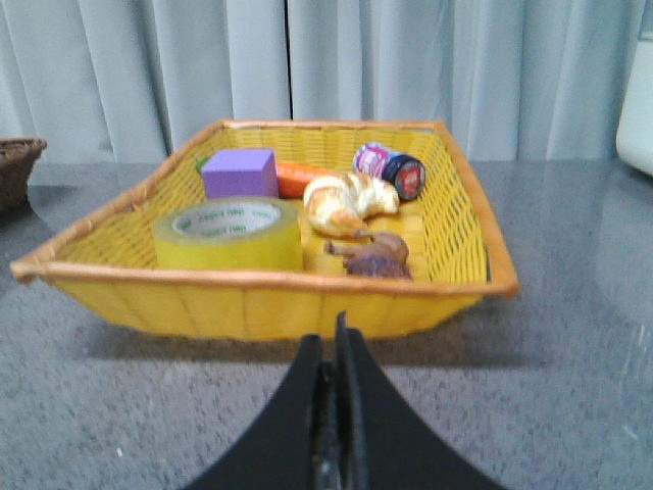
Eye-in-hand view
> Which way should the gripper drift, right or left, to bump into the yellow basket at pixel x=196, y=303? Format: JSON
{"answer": "left"}
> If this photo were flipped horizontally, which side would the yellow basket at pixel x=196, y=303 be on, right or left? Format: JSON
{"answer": "right"}
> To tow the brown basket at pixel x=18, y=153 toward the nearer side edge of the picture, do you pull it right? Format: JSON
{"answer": "no"}
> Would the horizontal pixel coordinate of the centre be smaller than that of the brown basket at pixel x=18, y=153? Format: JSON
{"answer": "no"}
